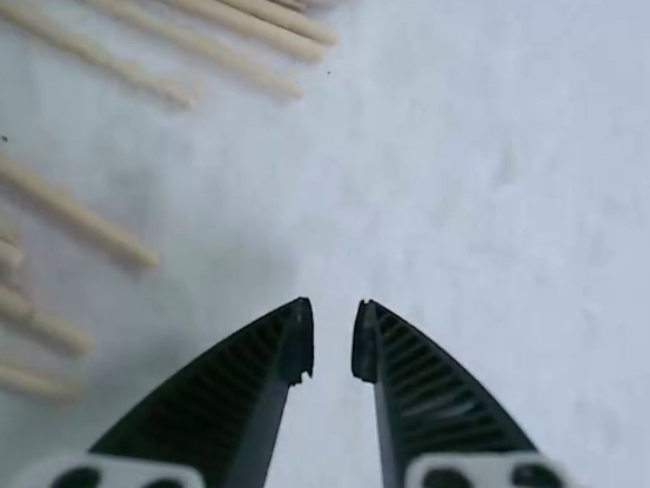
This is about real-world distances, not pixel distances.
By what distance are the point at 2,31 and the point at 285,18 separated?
0.276 feet

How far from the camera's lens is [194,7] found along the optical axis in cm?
16.7

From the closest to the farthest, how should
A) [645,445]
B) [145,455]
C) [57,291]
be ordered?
1. [145,455]
2. [57,291]
3. [645,445]

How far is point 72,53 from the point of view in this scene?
0.15m

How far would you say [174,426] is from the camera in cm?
9.1

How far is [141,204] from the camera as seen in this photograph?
0.516 ft

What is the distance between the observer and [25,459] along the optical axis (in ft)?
0.45

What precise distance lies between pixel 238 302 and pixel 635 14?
0.846 ft

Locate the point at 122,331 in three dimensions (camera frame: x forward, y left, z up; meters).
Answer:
(0.151, 0.057, -0.024)

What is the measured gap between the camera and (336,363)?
0.18 metres

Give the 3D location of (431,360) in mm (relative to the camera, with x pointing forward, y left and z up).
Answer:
(107, -22, -24)

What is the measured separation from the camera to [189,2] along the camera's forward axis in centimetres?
16.6

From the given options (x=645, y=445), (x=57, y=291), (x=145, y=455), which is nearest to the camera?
(x=145, y=455)

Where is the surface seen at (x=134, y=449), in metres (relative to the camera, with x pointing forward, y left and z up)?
(0.086, 0.030, -0.033)

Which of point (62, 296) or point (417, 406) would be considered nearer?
point (417, 406)

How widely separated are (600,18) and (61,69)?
245mm

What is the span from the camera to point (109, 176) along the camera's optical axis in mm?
154

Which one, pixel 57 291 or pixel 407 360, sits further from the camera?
pixel 57 291

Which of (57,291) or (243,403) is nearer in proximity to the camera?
(243,403)

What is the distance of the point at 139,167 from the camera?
0.519 ft

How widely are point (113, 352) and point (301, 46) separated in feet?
0.38

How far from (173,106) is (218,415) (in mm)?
105
